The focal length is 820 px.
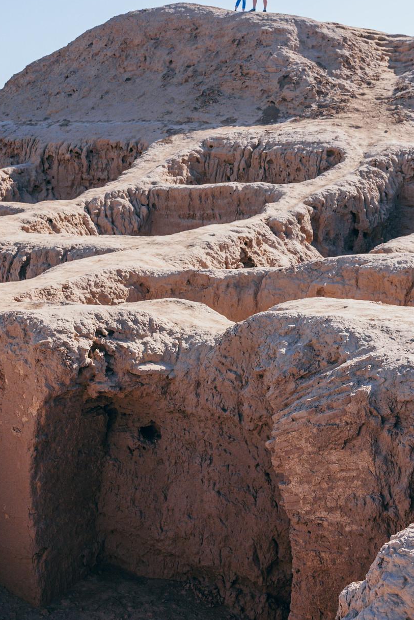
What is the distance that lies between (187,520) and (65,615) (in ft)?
3.28

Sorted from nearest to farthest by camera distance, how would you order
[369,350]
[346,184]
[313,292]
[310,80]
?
[369,350]
[313,292]
[346,184]
[310,80]

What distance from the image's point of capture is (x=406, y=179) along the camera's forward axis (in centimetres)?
1169

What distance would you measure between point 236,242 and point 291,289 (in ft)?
5.46

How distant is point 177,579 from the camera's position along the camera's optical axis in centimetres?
565

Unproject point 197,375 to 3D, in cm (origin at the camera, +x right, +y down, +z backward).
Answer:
(-6, 43, -529)

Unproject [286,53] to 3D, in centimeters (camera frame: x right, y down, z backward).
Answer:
(148, -477, -1514)

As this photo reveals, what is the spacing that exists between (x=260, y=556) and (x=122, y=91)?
13.0 meters

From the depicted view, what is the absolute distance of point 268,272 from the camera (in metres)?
7.64

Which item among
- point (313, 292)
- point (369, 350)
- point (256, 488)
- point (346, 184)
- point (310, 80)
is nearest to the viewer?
point (369, 350)

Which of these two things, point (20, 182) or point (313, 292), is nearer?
point (313, 292)

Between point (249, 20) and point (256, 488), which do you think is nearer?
point (256, 488)

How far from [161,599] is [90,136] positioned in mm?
11341

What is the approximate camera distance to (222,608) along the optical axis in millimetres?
5440

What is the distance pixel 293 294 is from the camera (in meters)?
7.44

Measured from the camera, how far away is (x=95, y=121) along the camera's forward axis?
16.1 meters

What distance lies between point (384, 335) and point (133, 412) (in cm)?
198

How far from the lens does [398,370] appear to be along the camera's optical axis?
4.11 meters

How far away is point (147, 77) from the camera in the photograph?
16.6m

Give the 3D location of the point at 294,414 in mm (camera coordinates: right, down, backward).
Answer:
(470, 561, -4359)

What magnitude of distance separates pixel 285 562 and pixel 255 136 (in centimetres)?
926

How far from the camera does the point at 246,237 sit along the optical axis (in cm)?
914

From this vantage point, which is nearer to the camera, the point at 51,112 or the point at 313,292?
the point at 313,292
